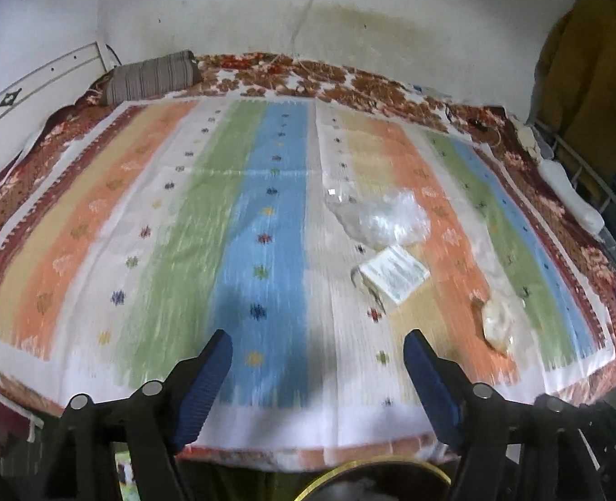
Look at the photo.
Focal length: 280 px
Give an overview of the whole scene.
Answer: A bed-like surface is covered with a colourful striped cloth laid over a red and brown patterned one, with a cushion at the far left corner. A few light-coloured plastic items and a small white printed item lie on the right half. Black gripper parts show along the bottom edge, and a pale wall stands behind.
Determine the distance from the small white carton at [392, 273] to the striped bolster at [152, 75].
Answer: 41.8 inches.
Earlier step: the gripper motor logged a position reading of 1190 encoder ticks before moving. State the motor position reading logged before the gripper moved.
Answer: 1190 encoder ticks
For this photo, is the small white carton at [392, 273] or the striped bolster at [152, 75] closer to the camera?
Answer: The small white carton.
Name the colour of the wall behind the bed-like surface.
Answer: Off-white
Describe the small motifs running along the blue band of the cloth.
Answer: They are small star-like or flower-like motifs in various colours, spaced out in a line along the band.
